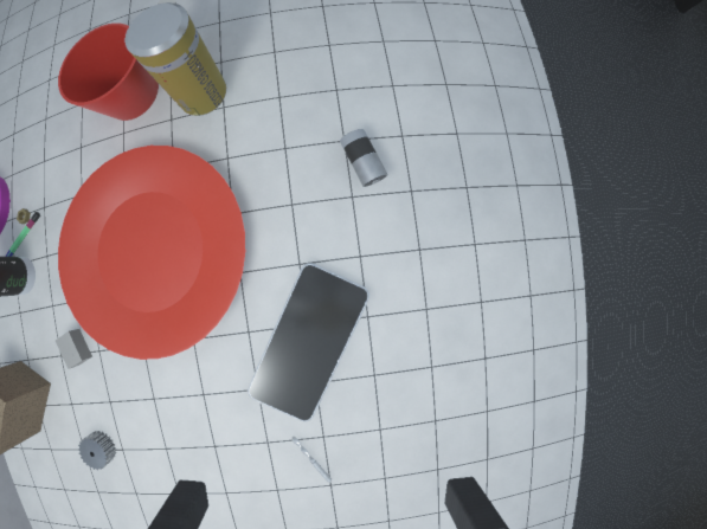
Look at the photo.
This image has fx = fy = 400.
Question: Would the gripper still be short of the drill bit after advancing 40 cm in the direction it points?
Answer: No.

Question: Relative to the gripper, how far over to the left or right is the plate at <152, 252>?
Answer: Left: 17.2 cm.

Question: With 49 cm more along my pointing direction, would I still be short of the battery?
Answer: No.

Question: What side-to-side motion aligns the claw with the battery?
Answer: Right: 3.4 cm.

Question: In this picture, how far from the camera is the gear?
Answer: About 36.5 cm.

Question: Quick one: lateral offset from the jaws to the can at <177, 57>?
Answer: Left: 11.3 cm.

